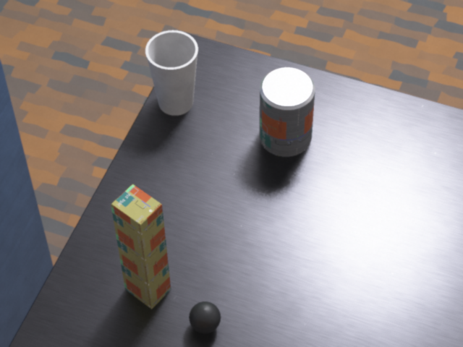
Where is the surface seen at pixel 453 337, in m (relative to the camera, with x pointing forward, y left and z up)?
(1.479, -0.276, -0.204)

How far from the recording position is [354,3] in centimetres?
307.0

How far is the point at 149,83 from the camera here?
9.574 feet

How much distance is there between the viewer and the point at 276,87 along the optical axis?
1.58 metres

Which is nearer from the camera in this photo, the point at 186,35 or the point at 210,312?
the point at 210,312

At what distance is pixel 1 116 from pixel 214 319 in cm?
81.7

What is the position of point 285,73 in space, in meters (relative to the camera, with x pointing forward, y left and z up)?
(1.595, -0.072, 0.135)

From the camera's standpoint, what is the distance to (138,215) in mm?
1361

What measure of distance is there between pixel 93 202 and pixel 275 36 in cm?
147.9

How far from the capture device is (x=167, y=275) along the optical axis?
1.49 metres

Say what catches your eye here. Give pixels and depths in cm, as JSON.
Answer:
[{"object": "box", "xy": [142, 245], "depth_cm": 139.0}, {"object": "can", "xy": [286, 111], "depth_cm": 156.5}]

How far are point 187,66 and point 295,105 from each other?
16.1 cm

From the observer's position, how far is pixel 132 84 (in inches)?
114.86

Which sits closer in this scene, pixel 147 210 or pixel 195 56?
pixel 147 210

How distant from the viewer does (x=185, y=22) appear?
3038 millimetres

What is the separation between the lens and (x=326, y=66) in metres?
2.94

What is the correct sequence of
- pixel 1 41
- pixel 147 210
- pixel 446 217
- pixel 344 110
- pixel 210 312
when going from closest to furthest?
pixel 147 210
pixel 210 312
pixel 446 217
pixel 344 110
pixel 1 41

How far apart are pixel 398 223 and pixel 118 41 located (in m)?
1.56
